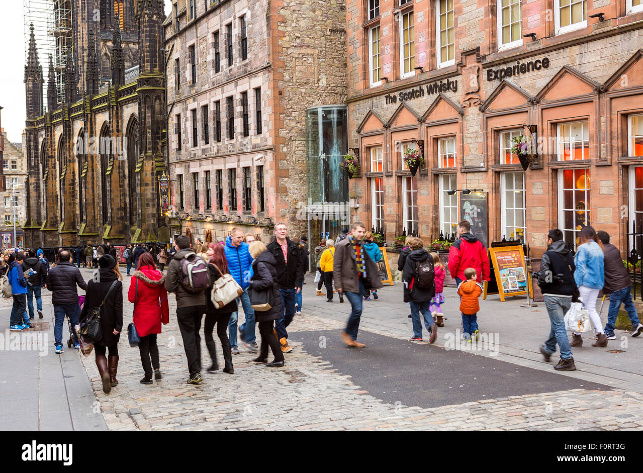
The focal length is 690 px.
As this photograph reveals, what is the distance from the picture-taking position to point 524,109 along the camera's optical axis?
1633cm

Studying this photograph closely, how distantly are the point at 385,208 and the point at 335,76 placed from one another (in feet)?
24.1

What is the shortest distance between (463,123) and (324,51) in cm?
1026

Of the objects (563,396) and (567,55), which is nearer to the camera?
(563,396)

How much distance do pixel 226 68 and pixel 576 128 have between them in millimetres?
18877

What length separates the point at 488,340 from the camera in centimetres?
1089

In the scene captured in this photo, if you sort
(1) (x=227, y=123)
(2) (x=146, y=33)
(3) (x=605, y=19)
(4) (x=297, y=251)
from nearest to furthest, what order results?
(4) (x=297, y=251) < (3) (x=605, y=19) < (1) (x=227, y=123) < (2) (x=146, y=33)

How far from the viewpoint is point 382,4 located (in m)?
22.1

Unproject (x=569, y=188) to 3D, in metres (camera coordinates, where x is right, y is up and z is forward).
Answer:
(5.55, 1.08, 15.52)

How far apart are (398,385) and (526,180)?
9715 millimetres

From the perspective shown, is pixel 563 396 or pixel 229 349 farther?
pixel 229 349

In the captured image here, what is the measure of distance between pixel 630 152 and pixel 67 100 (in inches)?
2490

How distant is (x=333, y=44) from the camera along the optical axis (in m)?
27.3

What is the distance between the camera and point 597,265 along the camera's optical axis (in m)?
9.77

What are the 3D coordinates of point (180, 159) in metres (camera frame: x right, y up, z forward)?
(-7.61, 4.14, 37.42)

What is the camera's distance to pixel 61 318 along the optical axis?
1147cm

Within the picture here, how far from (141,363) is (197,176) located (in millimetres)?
26005

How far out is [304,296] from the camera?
61.9 feet

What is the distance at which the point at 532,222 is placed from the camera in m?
16.3

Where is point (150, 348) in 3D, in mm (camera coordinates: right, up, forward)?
(-2196, -1440, 8930)

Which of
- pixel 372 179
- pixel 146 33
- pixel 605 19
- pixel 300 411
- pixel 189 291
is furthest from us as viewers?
pixel 146 33

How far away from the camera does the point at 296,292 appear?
10.5 meters

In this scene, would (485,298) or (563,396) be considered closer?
(563,396)
